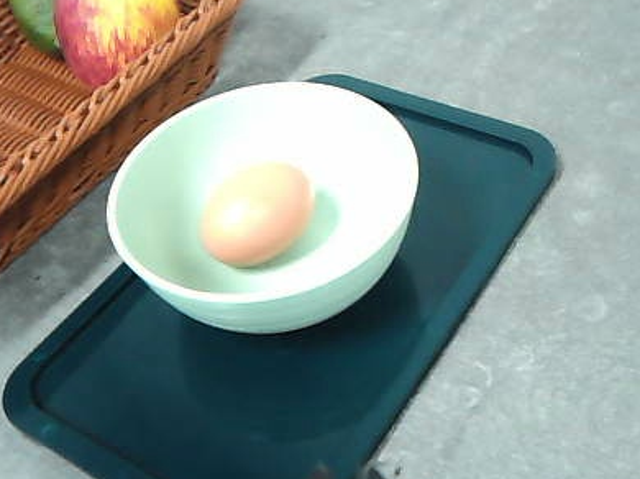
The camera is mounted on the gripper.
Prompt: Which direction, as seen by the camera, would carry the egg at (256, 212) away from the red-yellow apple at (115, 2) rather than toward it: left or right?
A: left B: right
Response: B

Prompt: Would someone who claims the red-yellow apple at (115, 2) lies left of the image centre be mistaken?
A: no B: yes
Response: A

